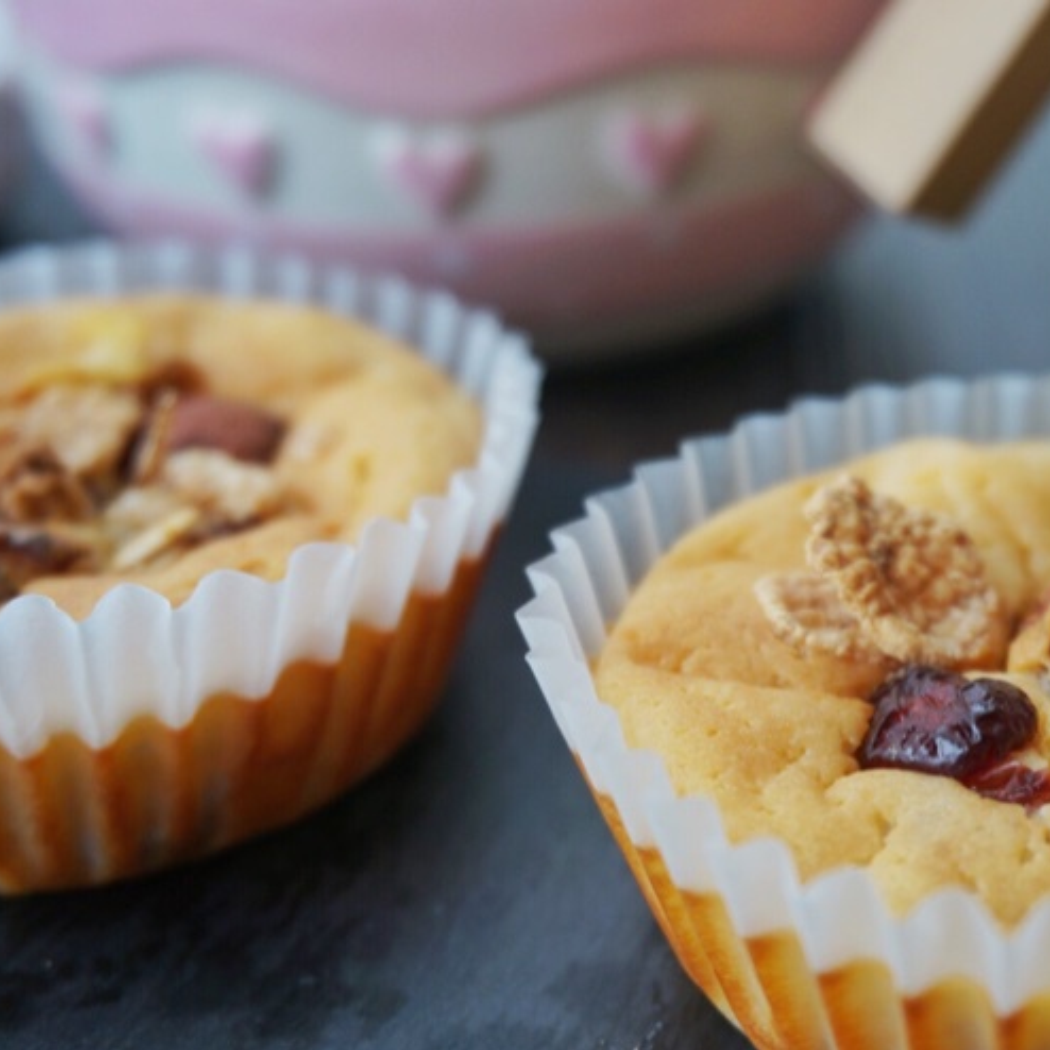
Question: What depth would a depth sensor at the camera report for the crumble topping at 889,583? Give it in millimetres.
Answer: 185 millimeters

Question: What depth would a depth sensor at the camera report for the dried cranberry at 944,723? Give it in millimetres.
Answer: 172 millimeters

Question: width of the crumble topping at 889,583? Give it in millimetres.
Answer: 15 millimeters

